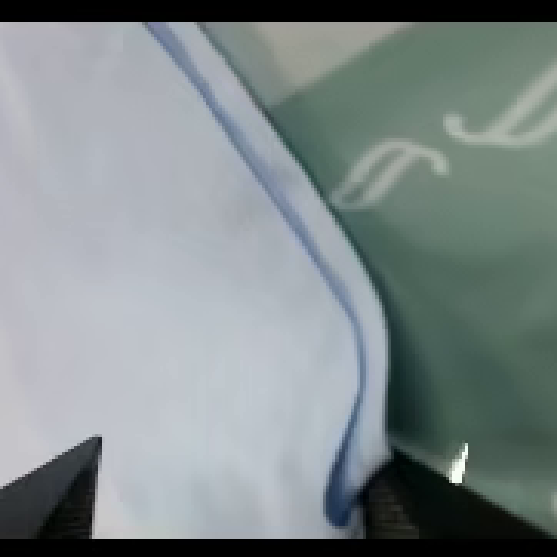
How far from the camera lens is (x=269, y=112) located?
0.495ft

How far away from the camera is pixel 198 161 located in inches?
6.65

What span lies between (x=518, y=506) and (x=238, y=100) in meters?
0.111

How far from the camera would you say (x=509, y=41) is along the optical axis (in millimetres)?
119

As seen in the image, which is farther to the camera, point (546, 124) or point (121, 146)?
point (121, 146)

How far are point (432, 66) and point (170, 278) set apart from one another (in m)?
0.096

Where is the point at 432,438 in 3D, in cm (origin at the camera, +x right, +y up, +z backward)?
(3.6, -3.8, -16.8)

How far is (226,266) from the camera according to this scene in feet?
0.597

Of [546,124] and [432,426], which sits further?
[432,426]

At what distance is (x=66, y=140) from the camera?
0.623 feet

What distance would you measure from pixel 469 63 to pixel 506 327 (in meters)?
0.052

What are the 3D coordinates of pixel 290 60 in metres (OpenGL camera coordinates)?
(0.002, 0.043, -0.141)

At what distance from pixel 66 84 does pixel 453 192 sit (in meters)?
0.103

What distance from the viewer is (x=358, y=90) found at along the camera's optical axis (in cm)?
13.7

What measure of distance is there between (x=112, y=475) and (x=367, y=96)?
0.185 metres

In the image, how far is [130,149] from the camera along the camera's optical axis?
0.588ft

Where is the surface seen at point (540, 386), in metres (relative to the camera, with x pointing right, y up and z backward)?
(0.053, -0.022, -0.146)

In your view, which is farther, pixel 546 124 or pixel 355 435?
pixel 355 435

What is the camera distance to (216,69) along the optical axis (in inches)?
6.02

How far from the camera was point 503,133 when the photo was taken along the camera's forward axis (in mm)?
126
